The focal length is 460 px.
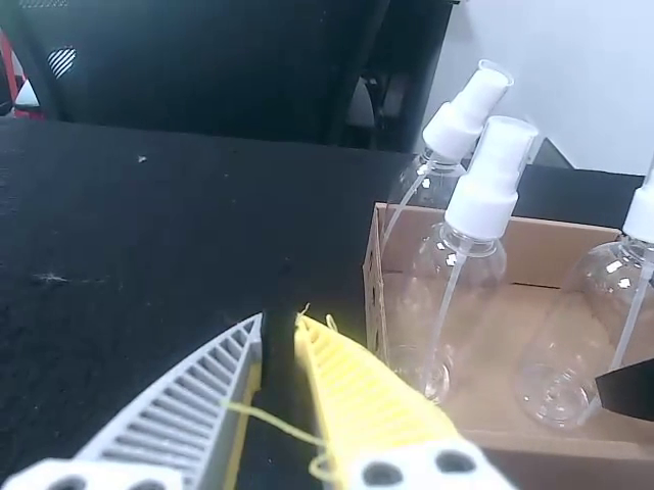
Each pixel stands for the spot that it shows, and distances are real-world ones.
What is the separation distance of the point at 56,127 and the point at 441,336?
37.0 centimetres

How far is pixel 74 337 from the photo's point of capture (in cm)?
24.4

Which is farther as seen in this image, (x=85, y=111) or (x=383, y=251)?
(x=85, y=111)

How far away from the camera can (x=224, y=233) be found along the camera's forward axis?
0.321m

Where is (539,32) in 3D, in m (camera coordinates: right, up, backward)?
(0.647, 0.604, -1.355)

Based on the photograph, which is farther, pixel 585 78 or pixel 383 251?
pixel 585 78

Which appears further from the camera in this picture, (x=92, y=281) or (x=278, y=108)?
(x=278, y=108)

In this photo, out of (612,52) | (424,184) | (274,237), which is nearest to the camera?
(424,184)

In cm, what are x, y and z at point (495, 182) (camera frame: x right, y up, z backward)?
(6.3, 2.0, -16.3)

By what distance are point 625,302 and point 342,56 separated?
46.8 cm

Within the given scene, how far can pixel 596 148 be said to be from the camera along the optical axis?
108.5 cm

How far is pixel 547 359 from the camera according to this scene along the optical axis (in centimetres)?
25.0

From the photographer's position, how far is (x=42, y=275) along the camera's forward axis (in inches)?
10.82

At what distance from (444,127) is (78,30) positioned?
0.482 meters

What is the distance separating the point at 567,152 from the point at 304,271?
1125 mm

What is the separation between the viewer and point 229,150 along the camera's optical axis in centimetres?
40.9

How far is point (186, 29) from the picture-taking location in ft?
1.724

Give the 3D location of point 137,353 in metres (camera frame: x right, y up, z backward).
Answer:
(-0.092, -0.059, -0.240)

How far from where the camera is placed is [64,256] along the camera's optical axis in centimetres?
28.9

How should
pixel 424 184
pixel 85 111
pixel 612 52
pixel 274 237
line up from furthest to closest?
pixel 612 52 → pixel 85 111 → pixel 274 237 → pixel 424 184

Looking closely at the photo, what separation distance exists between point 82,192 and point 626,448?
349 mm

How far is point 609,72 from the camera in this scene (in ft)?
3.481

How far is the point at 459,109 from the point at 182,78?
44.0 cm
